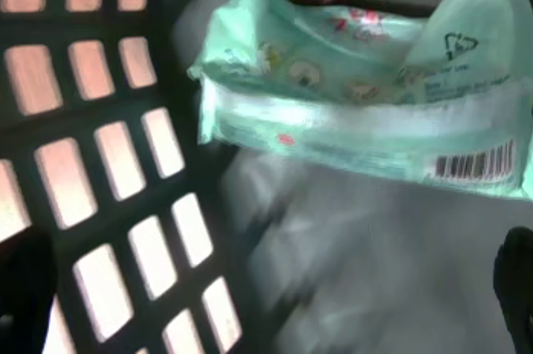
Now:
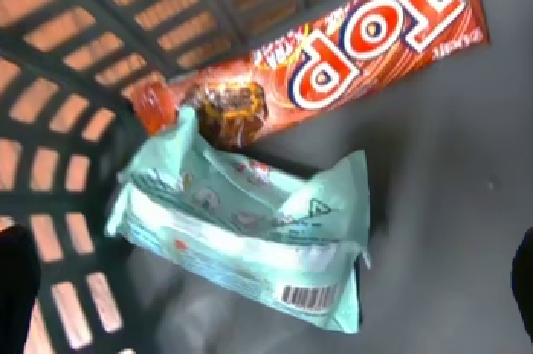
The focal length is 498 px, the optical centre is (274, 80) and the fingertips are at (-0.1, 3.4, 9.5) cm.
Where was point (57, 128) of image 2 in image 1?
out of view
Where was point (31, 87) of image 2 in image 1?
out of view
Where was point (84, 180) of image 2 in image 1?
[146, 0]
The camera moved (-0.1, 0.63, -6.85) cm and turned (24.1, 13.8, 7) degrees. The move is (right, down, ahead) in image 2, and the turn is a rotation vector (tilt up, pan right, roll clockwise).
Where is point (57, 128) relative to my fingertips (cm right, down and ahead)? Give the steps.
Match in image 1: out of view, so can't triangulate
Estimated depth ~ 21.3 cm
Right of the camera = (x - centre x) * depth / focal length = (57 - 274) * 21.3 / 498 = -9.3 cm
Down from the camera = (y - centre y) * depth / focal length = (128 - 80) * 21.3 / 498 = 2.1 cm
From the fingertips = (right, down, depth) - fingertips = (-9.3, 2.1, 21.3) - (-0.1, 3.4, 9.5) = (-9.2, -1.3, 11.8) cm
Is that point where the fingertips would close? no
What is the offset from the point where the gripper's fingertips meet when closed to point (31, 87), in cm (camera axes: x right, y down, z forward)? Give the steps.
Match in image 1: out of view, so can't triangulate
Estimated depth ~ 19.2 cm
Right of the camera = (x - centre x) * depth / focal length = (31 - 274) * 19.2 / 498 = -9.4 cm
Down from the camera = (y - centre y) * depth / focal length = (87 - 80) * 19.2 / 498 = 0.3 cm
From the fingertips = (right, down, depth) - fingertips = (-9.4, 0.3, 19.2) - (-0.1, 3.4, 9.5) = (-9.3, -3.1, 9.7) cm
Is that point where the fingertips would close? no
